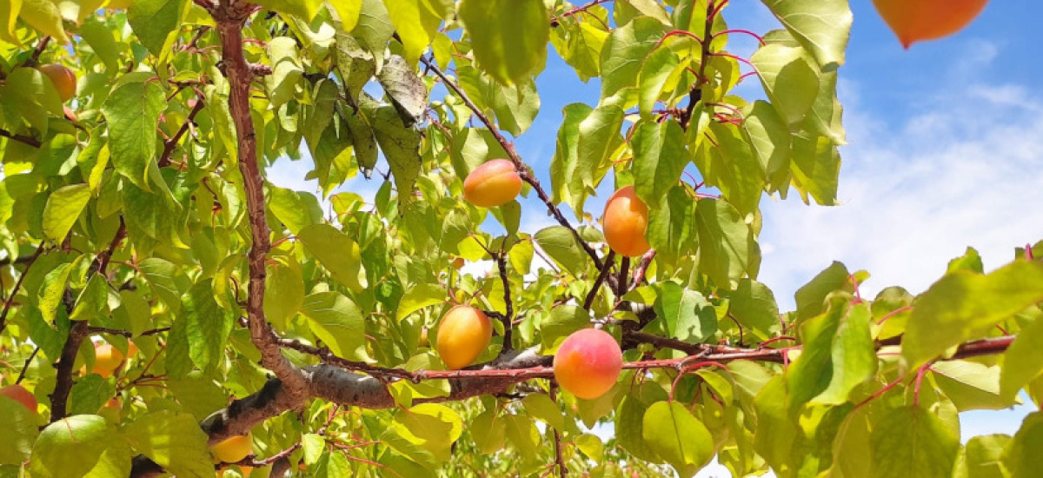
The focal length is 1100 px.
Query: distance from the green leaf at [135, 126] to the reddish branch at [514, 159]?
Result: approx. 34.0 centimeters
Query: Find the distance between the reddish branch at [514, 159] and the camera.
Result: approx. 94.8 centimeters
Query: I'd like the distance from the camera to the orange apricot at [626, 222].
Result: approx. 73.4 centimeters
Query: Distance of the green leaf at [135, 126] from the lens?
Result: approx. 71.1 centimeters
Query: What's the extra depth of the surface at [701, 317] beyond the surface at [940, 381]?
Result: approx. 10.9 centimeters
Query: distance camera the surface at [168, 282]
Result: approx. 86.9 centimeters
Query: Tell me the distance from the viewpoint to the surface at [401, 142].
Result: approx. 69.6 centimeters
